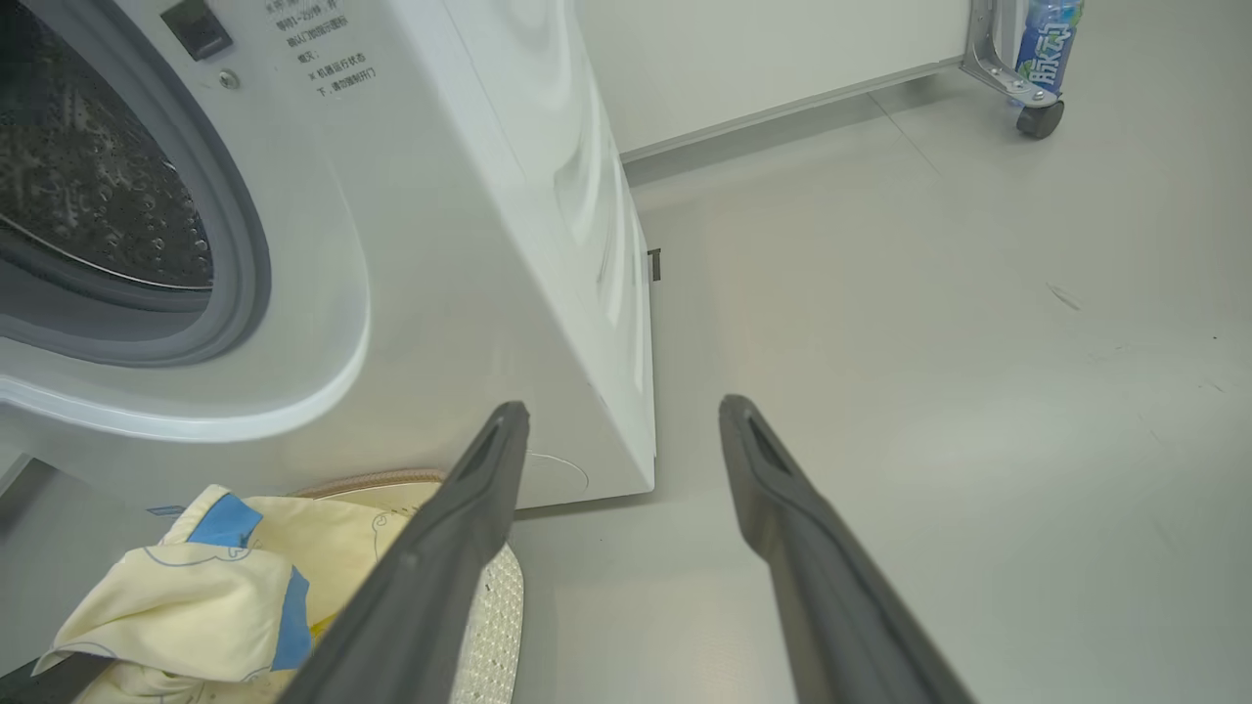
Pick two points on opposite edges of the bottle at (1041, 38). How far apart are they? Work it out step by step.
Actual span ≈ 6.6 cm
Opposite edges: (1024, 33), (1071, 47)
Span in pixels = √((1071 - 1024)² + (47 - 33)²) = 49 px
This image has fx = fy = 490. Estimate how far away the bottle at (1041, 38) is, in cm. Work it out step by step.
Distance from the camera = focal length × actual span / span in pixels = 490 × 6.6 / 49 = 66.0 cm
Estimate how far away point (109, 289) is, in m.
0.36
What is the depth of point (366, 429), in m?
0.40
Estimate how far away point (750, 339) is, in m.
0.59
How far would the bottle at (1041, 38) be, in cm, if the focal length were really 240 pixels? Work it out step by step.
Distance from the camera = focal length × actual span / span in pixels = 240 × 6.6 / 49 = 32.3 cm
